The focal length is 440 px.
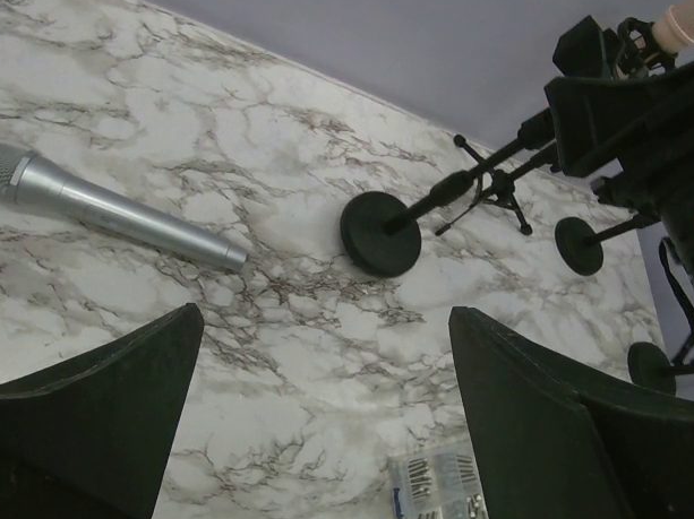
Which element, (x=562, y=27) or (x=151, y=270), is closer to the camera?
(x=151, y=270)

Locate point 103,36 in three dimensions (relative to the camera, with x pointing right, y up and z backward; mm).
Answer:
(-271, 248, -490)

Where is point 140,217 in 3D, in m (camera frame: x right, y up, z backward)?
(-0.190, 0.039, -0.408)

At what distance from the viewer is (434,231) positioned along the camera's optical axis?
629 millimetres

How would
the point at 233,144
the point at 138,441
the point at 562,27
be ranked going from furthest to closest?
the point at 562,27
the point at 233,144
the point at 138,441

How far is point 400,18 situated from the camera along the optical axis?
1.835 ft

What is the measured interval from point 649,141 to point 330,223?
1.180ft

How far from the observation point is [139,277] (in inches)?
16.55

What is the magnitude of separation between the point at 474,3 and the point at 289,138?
280mm

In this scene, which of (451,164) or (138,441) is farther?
(451,164)

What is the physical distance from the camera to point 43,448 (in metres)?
0.070

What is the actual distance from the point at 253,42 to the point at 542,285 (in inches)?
22.12

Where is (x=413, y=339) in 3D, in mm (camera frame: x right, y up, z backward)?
(82, -99, -547)

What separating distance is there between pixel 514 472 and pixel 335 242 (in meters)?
0.455

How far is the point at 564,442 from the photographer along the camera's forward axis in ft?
0.243

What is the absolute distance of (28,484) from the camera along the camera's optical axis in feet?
0.221

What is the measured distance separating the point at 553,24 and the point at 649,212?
39.2 cm

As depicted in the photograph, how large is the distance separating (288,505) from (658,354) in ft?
2.296

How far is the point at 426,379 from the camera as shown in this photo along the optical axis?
1.759 feet

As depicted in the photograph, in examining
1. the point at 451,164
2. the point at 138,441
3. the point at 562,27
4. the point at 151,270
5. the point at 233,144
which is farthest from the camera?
the point at 451,164

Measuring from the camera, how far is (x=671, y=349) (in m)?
0.819

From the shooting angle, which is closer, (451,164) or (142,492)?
(142,492)

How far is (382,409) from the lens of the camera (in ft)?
1.619
